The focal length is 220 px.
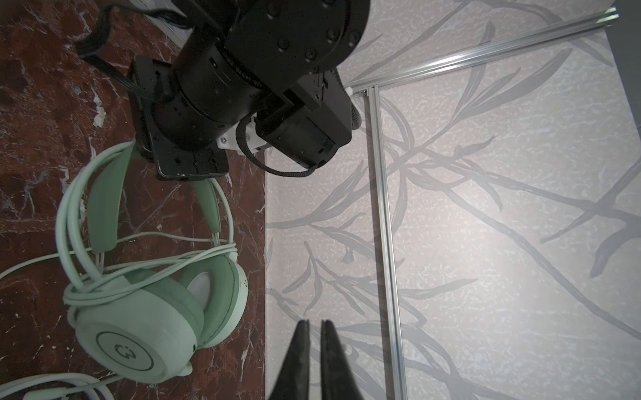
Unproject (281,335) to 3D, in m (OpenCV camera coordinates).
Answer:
(-0.095, 0.398, 0.716)

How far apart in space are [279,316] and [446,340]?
0.474 metres

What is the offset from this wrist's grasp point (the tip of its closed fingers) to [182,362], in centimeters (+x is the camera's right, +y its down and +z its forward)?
(-11.3, 8.2, 10.4)

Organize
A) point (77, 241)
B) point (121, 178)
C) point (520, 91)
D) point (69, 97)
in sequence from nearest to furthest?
point (77, 241) → point (121, 178) → point (69, 97) → point (520, 91)

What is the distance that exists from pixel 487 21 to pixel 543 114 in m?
0.260

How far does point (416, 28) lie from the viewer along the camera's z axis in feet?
1.856

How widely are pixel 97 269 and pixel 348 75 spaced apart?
0.735m

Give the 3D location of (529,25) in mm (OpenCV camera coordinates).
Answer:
(550, -417, 570)

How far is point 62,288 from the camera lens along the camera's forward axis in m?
0.288

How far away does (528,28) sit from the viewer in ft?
1.897

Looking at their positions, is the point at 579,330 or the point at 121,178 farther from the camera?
the point at 579,330

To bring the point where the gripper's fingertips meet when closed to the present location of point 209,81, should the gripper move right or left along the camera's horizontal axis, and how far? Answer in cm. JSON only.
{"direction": "left", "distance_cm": 6.4}

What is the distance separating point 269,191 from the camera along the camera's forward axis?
808 millimetres

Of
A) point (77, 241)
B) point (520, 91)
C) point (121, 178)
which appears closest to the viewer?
point (77, 241)

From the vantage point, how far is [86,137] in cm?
32.5

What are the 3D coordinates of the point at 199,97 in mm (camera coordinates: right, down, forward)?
(-77, -67, 155)

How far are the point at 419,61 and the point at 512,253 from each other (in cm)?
54.7

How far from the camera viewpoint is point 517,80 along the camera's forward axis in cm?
60.2

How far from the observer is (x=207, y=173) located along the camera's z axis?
21.6cm

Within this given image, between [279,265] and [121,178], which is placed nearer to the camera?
[121,178]

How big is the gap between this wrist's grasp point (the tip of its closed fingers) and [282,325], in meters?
0.709

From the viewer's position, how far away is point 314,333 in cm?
68.5

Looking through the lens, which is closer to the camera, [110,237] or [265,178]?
[110,237]

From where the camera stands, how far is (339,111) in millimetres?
178

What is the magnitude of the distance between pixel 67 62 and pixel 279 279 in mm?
652

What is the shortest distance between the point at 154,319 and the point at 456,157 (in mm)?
721

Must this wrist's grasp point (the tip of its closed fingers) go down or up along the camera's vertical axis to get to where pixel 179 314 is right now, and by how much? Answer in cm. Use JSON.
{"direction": "down", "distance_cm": 4.1}
